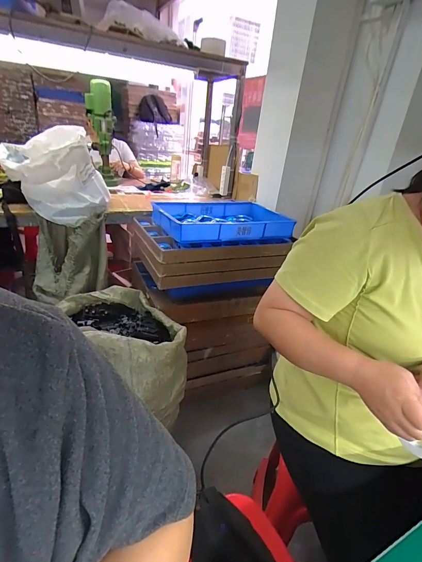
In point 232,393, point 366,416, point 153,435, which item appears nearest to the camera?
point 153,435

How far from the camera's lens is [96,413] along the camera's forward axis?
7.55 inches

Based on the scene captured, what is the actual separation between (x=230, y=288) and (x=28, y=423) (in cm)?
109.9

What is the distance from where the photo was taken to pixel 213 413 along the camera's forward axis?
50.41 inches

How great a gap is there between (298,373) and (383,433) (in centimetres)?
19.4

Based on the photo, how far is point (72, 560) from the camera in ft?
0.682

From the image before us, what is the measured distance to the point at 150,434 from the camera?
0.251m

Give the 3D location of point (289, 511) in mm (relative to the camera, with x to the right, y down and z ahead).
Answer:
(189, 559, 739)

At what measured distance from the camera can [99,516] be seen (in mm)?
194

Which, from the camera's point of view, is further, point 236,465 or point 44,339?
point 236,465

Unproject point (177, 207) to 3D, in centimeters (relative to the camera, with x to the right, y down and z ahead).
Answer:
(-15.2, -33.0, 136.9)

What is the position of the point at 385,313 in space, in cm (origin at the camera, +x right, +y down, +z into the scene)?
(31.7, 6.0, 55.6)

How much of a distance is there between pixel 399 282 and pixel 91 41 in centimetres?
130.1

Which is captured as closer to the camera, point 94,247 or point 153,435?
point 153,435

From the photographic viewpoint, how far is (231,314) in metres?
1.324

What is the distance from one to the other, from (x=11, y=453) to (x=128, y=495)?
0.100 meters

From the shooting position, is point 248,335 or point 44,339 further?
point 248,335

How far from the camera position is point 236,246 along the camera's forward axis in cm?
119.3

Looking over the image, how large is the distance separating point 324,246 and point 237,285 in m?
0.666

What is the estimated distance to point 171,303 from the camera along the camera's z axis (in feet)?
4.012

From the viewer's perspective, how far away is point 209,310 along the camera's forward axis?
4.109ft

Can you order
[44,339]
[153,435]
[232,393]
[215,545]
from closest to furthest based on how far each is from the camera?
[44,339] → [153,435] → [215,545] → [232,393]

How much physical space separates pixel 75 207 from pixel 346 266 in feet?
3.445
